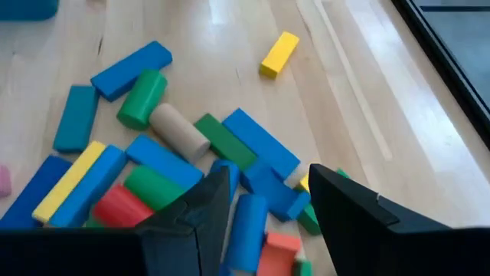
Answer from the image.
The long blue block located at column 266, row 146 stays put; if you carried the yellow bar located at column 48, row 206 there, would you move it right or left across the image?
right

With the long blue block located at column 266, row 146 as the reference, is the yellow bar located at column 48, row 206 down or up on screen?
down

